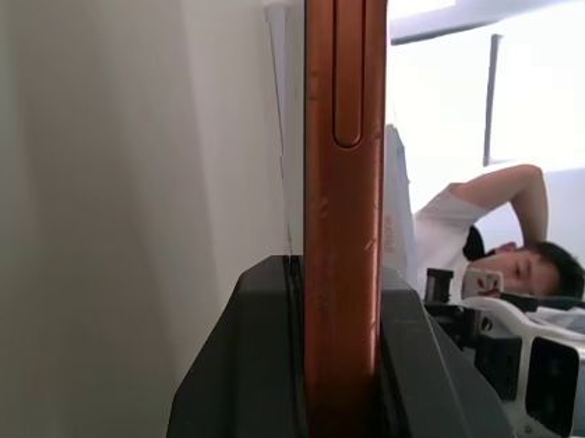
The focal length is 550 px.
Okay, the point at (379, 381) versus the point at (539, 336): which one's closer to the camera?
The point at (379, 381).
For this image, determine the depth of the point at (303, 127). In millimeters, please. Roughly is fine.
~68 mm.
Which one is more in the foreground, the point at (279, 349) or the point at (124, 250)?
The point at (279, 349).
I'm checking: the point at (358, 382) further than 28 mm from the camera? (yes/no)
Yes.
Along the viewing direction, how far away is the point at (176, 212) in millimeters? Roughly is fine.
~164 mm.
